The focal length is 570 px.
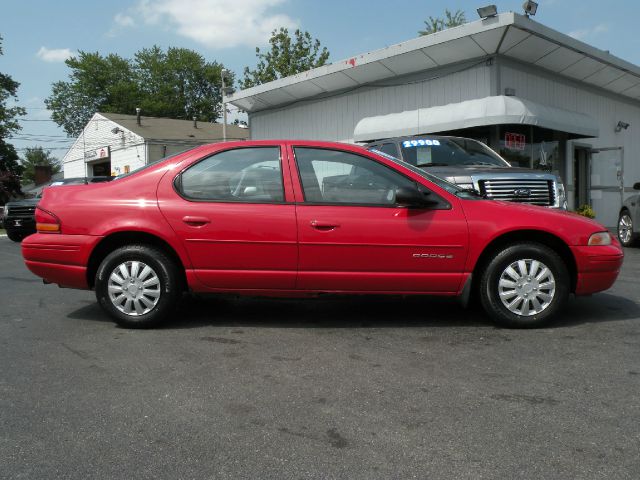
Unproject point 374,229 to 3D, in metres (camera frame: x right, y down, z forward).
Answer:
(0.43, -0.08, 4.57)

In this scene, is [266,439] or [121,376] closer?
[266,439]

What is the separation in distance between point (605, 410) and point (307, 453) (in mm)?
1626

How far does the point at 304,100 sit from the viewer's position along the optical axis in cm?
1917

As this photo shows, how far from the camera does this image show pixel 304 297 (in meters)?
4.78

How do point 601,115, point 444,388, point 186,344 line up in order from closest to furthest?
point 444,388
point 186,344
point 601,115

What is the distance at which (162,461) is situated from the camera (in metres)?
2.50

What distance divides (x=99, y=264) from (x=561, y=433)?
3821mm

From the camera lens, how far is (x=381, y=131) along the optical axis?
51.2 ft

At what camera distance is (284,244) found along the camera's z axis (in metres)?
4.61

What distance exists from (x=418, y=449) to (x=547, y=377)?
135 centimetres

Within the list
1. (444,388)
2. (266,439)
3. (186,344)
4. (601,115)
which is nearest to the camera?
(266,439)

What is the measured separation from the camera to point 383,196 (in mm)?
4703

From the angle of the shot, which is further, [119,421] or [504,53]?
[504,53]

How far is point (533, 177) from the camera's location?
688 centimetres

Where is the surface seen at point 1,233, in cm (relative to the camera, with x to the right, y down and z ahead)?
(-1310, -27, 2361)

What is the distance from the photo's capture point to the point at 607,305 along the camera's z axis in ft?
18.6

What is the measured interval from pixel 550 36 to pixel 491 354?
1190 centimetres

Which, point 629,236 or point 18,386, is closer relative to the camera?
point 18,386

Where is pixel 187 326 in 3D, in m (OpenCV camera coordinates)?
(-1.13, 0.74, 4.91)

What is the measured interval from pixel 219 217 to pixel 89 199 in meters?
1.14

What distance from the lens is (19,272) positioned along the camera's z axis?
8656mm

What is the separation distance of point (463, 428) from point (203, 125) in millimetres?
42133
